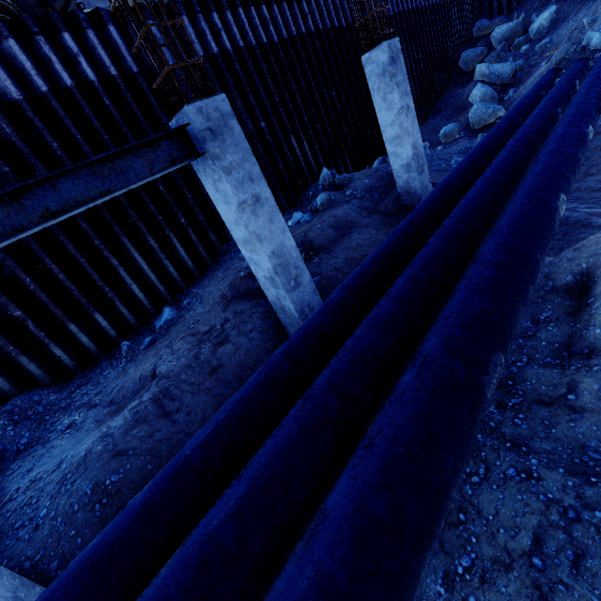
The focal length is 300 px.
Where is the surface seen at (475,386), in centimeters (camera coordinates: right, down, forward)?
(136, 67, 233)

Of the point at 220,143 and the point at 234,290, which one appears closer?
the point at 220,143

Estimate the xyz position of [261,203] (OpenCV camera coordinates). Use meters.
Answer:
(-0.57, -1.42, 4.39)

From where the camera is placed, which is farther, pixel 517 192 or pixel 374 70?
pixel 374 70

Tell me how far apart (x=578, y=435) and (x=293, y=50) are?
12685 mm

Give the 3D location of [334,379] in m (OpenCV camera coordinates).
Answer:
(0.32, 0.74, 2.82)

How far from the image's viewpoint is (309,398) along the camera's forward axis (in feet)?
9.05

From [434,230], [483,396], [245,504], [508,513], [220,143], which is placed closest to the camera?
[245,504]

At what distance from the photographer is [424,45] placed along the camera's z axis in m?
16.0

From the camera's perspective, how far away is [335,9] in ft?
37.6

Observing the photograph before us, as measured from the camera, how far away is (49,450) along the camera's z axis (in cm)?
516

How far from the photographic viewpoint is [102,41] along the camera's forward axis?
6.73 metres

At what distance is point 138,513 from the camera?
251 centimetres

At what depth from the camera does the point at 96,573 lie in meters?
2.25

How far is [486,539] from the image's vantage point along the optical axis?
293 centimetres

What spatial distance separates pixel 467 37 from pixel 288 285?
24.9 meters

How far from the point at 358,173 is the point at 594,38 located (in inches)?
419

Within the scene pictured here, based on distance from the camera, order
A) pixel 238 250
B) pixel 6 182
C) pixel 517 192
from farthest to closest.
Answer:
1. pixel 238 250
2. pixel 6 182
3. pixel 517 192

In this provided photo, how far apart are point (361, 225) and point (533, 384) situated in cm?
524

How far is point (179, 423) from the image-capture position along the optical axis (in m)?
4.83

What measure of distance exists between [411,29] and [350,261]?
1582 centimetres

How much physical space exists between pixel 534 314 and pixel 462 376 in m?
3.68

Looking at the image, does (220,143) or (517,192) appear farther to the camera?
(517,192)
